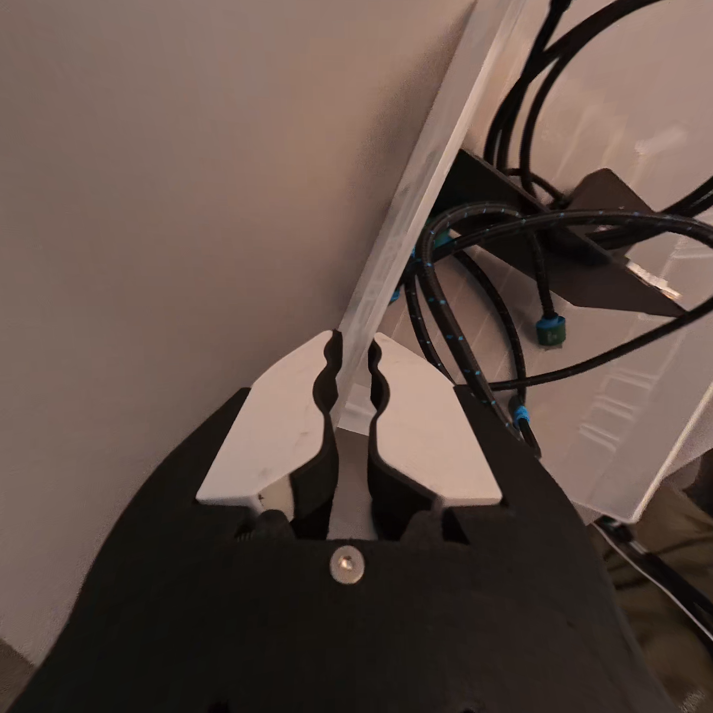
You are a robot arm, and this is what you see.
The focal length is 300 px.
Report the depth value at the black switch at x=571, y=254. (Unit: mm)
169
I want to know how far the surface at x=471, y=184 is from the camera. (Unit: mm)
154
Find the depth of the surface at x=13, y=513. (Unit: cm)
18.9
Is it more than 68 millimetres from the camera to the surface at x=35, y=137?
yes
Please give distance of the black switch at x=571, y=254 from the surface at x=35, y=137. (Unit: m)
0.291
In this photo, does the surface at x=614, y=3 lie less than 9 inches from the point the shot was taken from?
yes
